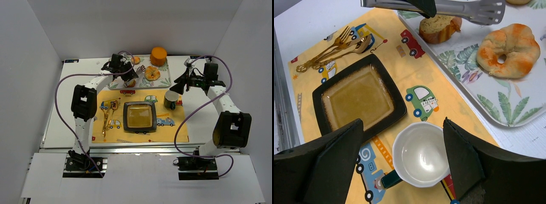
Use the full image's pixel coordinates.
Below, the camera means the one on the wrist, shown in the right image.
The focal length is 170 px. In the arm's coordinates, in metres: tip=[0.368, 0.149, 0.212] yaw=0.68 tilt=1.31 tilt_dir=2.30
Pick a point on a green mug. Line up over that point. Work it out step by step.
Green mug: at (420, 155)
Where the gripper would land: (421, 145)
Gap right in the picture ≈ -0.002 m
Gap up in the picture ≈ -0.014 m
Picture right, in the arm's axes = (cos(yaw), sin(yaw)) = (cos(0.68), sin(0.68)) = (0.778, 0.629)
Picture up, in the arm's axes = (-sin(yaw), cos(yaw)) = (-0.629, 0.778)
Move = gap right · picture right + gap up · picture up = -0.002 · (0.778, 0.629) + (-0.014) · (-0.629, 0.778) = (0.007, -0.012) m
Goal = tip + move = (0.368, 0.149) + (0.007, -0.012) = (0.375, 0.137) m
Length of the move = √(0.007² + (-0.012)²) = 0.014 m
Lined up to begin with (within 0.02 m)? 0.014 < 0.02, so yes
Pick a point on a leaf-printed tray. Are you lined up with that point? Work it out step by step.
Leaf-printed tray: at (495, 106)
Where the gripper would land: (421, 145)
Gap right in the picture ≈ 0.136 m
Gap up in the picture ≈ 0.083 m
Picture right, in the arm's axes = (cos(yaw), sin(yaw)) = (cos(0.68), sin(0.68)) = (0.778, 0.629)
Picture up, in the arm's axes = (-sin(yaw), cos(yaw)) = (-0.629, 0.778)
Move = gap right · picture right + gap up · picture up = 0.136 · (0.778, 0.629) + 0.083 · (-0.629, 0.778) = (0.054, 0.150) m
Goal = tip + move = (0.368, 0.149) + (0.054, 0.150) = (0.422, 0.299) m
Length of the move = √(0.054² + 0.150²) = 0.159 m
Lined up (within 0.02 m)? 0.159 ≥ 0.02, so no
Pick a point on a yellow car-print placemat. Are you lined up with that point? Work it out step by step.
Yellow car-print placemat: at (452, 91)
Where the gripper would land: (421, 145)
Gap right in the picture ≈ 0.058 m
Gap up in the picture ≈ 0.126 m
Picture right, in the arm's axes = (cos(yaw), sin(yaw)) = (cos(0.68), sin(0.68)) = (0.778, 0.629)
Picture up, in the arm's axes = (-sin(yaw), cos(yaw)) = (-0.629, 0.778)
Move = gap right · picture right + gap up · picture up = 0.058 · (0.778, 0.629) + 0.126 · (-0.629, 0.778) = (-0.034, 0.135) m
Goal = tip + move = (0.368, 0.149) + (-0.034, 0.135) = (0.334, 0.284) m
Length of the move = √((-0.034)² + 0.135²) = 0.139 m
Lined up (within 0.02 m)? 0.139 ≥ 0.02, so no
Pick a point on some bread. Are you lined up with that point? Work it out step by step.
Bread: at (509, 51)
Where the gripper would land: (421, 145)
Gap right in the picture ≈ 0.172 m
Gap up in the picture ≈ 0.182 m
Picture right, in the arm's axes = (cos(yaw), sin(yaw)) = (cos(0.68), sin(0.68)) = (0.778, 0.629)
Picture up, in the arm's axes = (-sin(yaw), cos(yaw)) = (-0.629, 0.778)
Move = gap right · picture right + gap up · picture up = 0.172 · (0.778, 0.629) + 0.182 · (-0.629, 0.778) = (0.019, 0.250) m
Goal = tip + move = (0.368, 0.149) + (0.019, 0.250) = (0.387, 0.399) m
Length of the move = √(0.019² + 0.250²) = 0.251 m
Lined up (within 0.02 m)? 0.251 ≥ 0.02, so no
